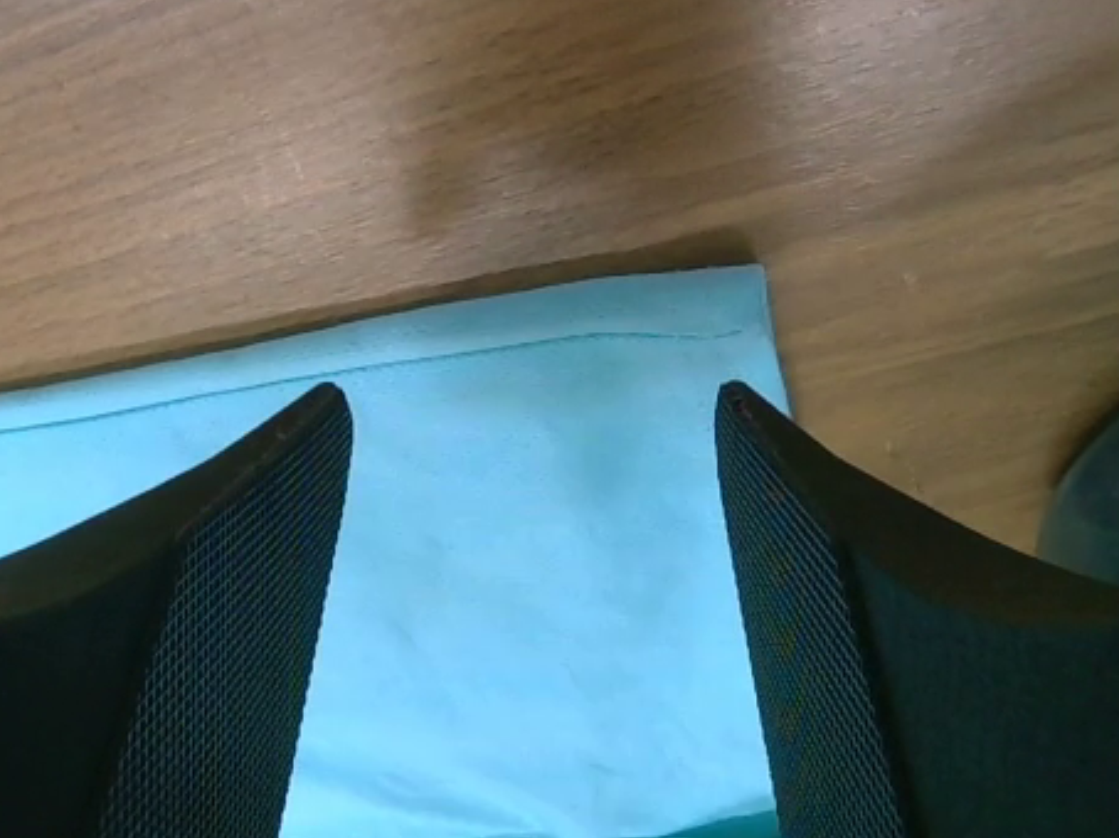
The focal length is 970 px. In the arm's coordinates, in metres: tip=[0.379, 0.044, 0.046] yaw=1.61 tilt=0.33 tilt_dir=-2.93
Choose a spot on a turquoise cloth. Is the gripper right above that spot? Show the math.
Turquoise cloth: at (528, 693)
Going straight down, the gripper lands at: (542, 295)
Gap right in the image ≈ -0.007 m
Gap up in the image ≈ -0.121 m
Image right, in the arm's axes = (cos(yaw), sin(yaw)) = (cos(1.61), sin(1.61)) = (-0.039, 0.999)
Image up, in the arm's axes = (-sin(yaw), cos(yaw)) = (-0.999, -0.039)
Move = gap right × image right + gap up × image up = -0.007 × (-0.039, 0.999) + (-0.121) × (-0.999, -0.039) = (0.121, -0.002) m
Target = tip + move = (0.379, 0.044) + (0.121, -0.002) = (0.500, 0.042) m
Distance to move = √(0.121² + (-0.002)²) = 0.121 m
Lined up (within 0.02 m)? 0.121 ≥ 0.02, so no
